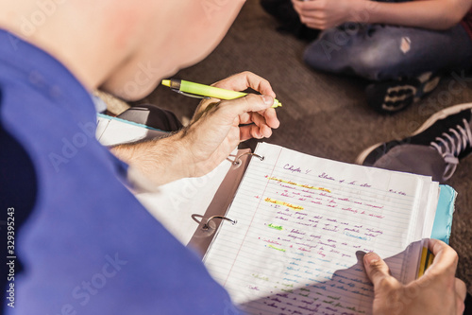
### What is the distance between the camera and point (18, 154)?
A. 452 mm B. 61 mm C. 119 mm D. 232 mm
A.

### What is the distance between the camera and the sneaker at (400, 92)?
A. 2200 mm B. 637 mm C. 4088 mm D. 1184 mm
D.

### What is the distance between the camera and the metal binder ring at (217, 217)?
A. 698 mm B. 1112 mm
A.

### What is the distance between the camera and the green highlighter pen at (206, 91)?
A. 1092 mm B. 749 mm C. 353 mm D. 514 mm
B.

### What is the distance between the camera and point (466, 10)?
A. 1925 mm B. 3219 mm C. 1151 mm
C.

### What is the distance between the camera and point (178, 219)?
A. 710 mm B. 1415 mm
A.

